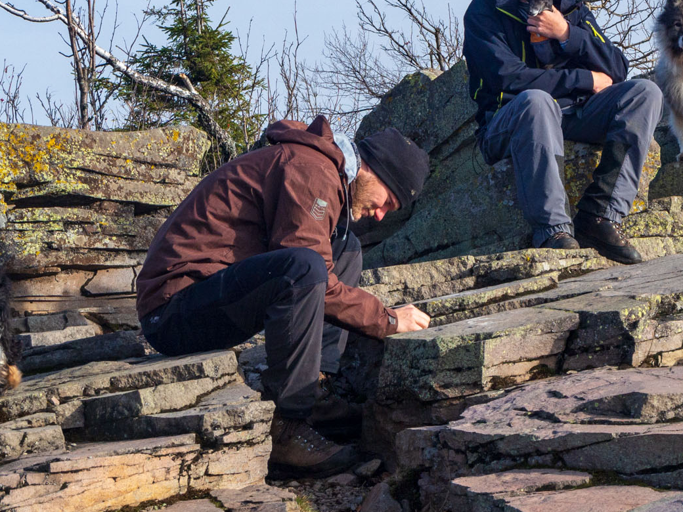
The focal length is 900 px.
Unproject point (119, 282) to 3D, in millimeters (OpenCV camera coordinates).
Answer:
(-1947, 237, 8224)

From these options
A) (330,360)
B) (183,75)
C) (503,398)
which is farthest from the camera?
(183,75)

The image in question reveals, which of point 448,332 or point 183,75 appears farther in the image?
point 183,75

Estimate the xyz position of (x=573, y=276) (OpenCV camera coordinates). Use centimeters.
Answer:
(151, 13, 573)

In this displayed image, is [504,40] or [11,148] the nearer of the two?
[504,40]

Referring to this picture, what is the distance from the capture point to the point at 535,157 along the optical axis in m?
5.84

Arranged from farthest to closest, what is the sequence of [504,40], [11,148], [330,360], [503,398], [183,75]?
1. [183,75]
2. [11,148]
3. [504,40]
4. [330,360]
5. [503,398]

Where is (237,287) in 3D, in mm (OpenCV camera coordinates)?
(-496, 151, 4420)

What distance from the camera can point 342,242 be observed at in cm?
516

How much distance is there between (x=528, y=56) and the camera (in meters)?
6.56

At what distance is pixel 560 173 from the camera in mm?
5894

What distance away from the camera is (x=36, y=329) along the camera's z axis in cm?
749

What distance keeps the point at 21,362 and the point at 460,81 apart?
4.69 meters

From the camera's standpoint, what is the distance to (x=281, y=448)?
4440 mm

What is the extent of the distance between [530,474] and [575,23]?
14.1 feet

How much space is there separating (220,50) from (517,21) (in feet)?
23.7

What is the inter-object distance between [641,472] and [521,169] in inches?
123

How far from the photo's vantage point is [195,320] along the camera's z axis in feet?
15.3

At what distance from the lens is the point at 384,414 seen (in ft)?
15.4

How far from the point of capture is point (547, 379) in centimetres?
423

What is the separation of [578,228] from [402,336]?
2.13 m

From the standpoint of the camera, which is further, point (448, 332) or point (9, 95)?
point (9, 95)

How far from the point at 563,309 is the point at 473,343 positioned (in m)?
0.62
